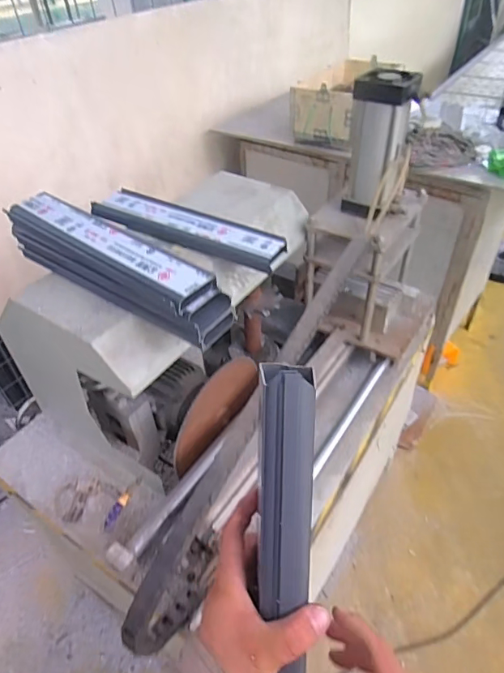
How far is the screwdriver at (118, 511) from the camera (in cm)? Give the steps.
Opposite edges: (127, 493), (104, 529)
Real size across the view ≈ 7.2 cm
Size in the image = √((127 - 104)² + (529 - 493)²) = 43 px
Focal length ≈ 460 px
Distance from the camera = focal length · real size / size in the image = 460 · 7.2 / 43 = 77.0 cm
